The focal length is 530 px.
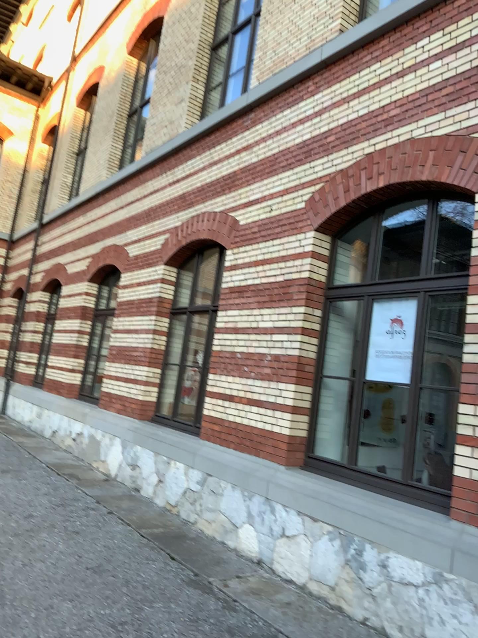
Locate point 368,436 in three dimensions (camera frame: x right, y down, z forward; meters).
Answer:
(1.16, 1.10, 4.69)

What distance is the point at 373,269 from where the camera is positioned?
16.2 ft

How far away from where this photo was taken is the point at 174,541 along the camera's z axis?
16.4 feet

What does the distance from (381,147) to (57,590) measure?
4392 millimetres

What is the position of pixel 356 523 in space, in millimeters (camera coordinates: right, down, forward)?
(904, 1618, 4047)

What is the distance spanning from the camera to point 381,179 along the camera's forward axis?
4668 mm

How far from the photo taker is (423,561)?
3.56 m

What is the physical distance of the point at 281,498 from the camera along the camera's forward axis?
4746mm

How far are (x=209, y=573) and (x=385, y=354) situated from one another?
2.37m

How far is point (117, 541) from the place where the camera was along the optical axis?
484 cm

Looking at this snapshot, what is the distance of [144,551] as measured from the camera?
469cm

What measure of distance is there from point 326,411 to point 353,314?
3.11ft

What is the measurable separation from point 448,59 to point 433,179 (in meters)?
0.98

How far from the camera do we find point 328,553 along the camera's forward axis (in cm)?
418

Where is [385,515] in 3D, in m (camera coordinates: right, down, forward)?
(1.08, 1.49, 3.87)

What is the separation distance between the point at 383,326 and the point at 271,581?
7.67ft

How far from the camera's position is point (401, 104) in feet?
15.2
